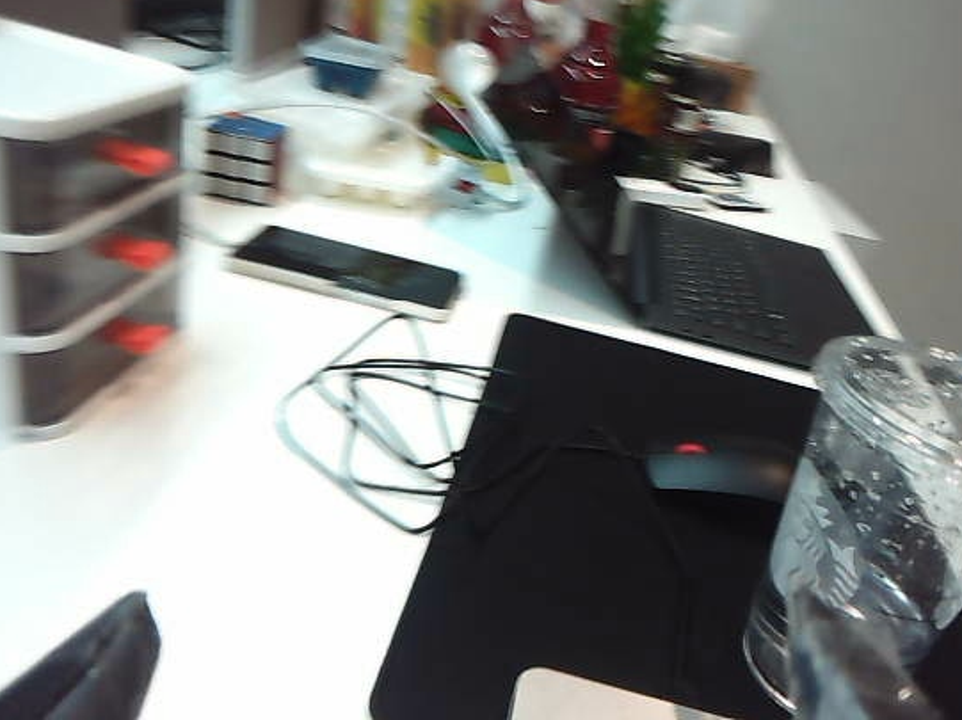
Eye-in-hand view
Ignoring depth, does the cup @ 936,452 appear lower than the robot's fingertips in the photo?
no
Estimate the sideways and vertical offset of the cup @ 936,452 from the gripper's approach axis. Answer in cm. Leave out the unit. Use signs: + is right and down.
(13.9, 9.9)
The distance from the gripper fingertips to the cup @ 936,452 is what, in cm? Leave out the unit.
22.7
